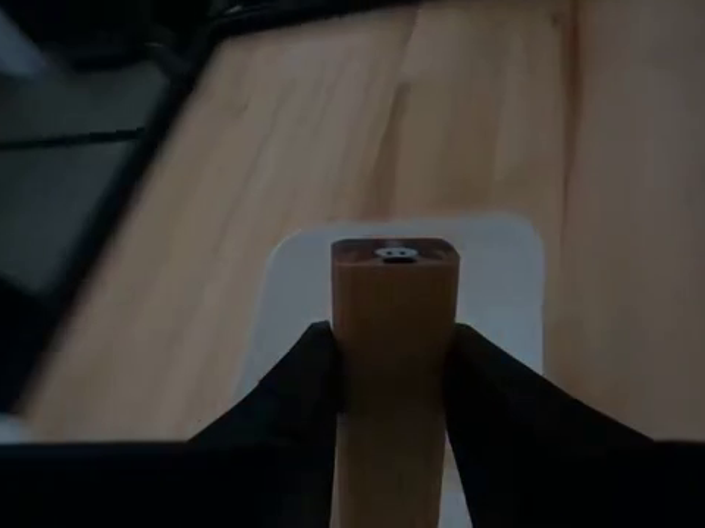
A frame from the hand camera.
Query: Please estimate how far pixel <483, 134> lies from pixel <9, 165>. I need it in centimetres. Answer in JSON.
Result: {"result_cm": 303.2}
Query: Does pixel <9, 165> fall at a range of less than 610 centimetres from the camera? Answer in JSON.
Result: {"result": true}
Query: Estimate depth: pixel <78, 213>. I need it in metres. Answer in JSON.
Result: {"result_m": 2.096}
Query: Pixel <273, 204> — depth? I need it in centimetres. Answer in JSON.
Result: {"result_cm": 40.7}
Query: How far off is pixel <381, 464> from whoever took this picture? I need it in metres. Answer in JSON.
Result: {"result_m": 0.099}
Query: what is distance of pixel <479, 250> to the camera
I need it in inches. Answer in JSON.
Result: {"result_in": 9.4}
